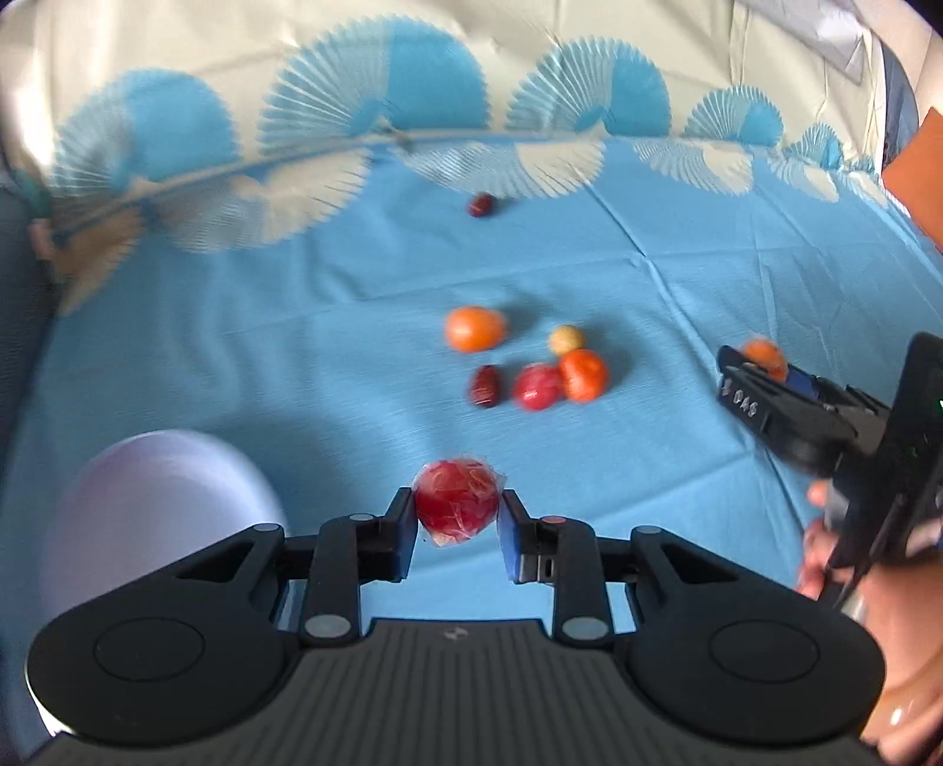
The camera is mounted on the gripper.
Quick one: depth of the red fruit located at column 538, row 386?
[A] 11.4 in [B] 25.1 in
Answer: [A] 11.4 in
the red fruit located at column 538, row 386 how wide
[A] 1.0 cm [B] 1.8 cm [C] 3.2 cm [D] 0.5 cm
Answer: [C] 3.2 cm
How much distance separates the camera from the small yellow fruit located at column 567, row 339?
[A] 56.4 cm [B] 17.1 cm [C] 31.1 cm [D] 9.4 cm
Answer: [C] 31.1 cm
